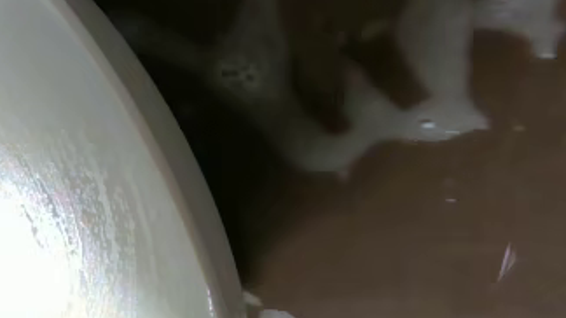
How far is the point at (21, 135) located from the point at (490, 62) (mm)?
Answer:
85 millimetres
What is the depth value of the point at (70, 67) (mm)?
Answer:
99 millimetres
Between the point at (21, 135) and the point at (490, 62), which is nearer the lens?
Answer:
the point at (490, 62)
